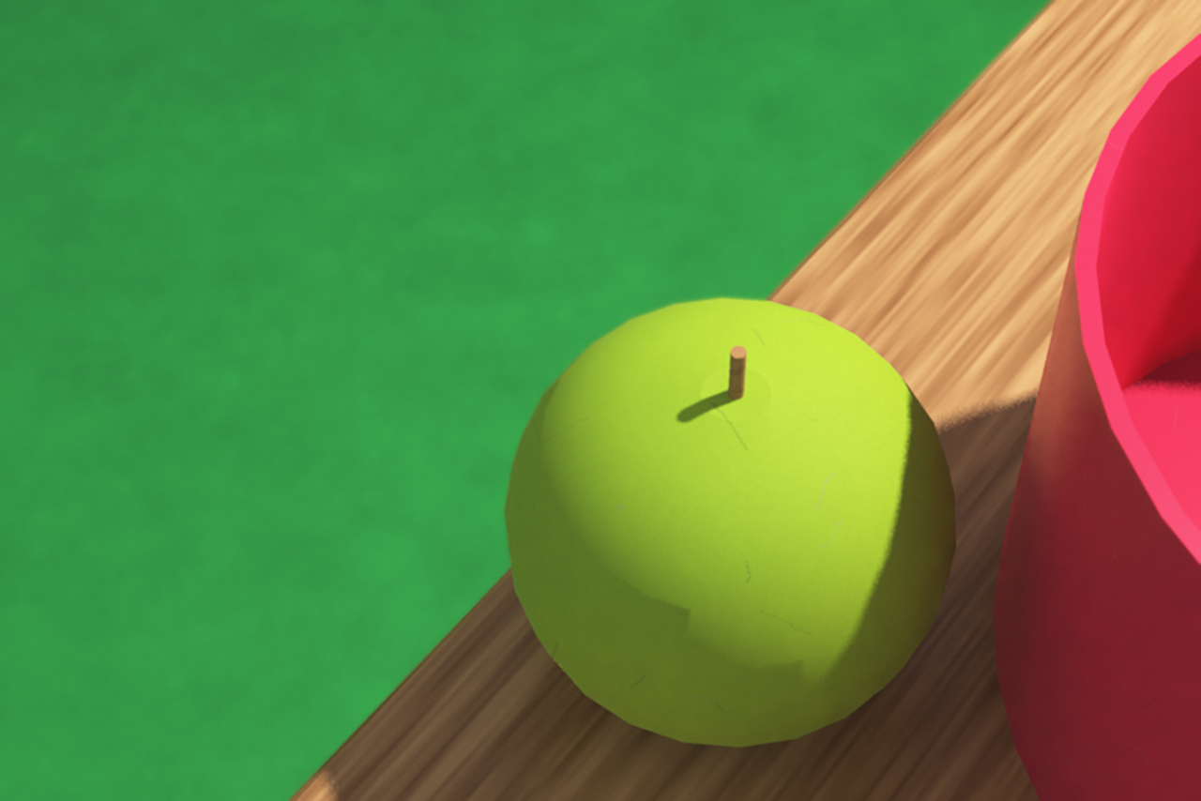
(1) Looking from the camera, how much further away is the spot at (147,623) than the spot at (937,250)?
Solution: roughly 76.8 centimeters
(2) Kindly provide the distance between the spot at (681,680) and the spot at (939,123).
Solution: roughly 18.7 centimeters
(3) the depth at the spot at (798,610)?
Solution: roughly 26.6 centimeters
(4) Measure the straight-line distance from the spot at (852,478) to the spot at (937,250).
Solution: roughly 12.9 centimeters
